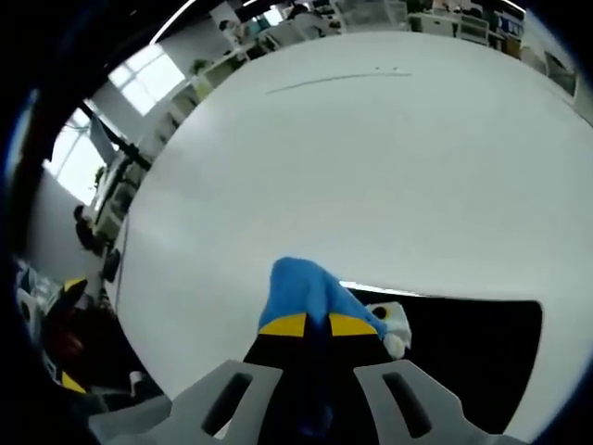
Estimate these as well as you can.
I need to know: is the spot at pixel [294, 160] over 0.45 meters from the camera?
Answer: No.
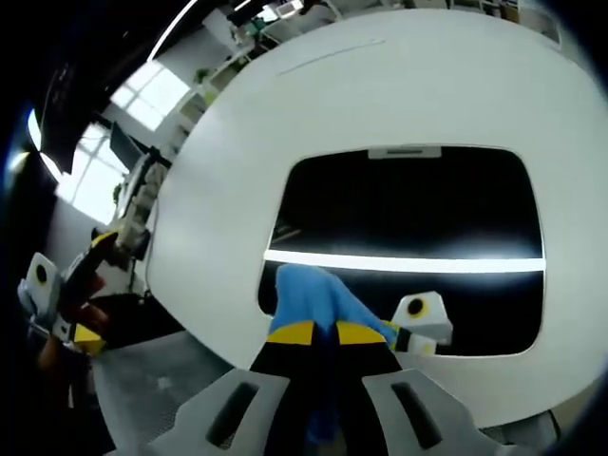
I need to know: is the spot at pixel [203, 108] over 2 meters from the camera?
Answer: Yes.
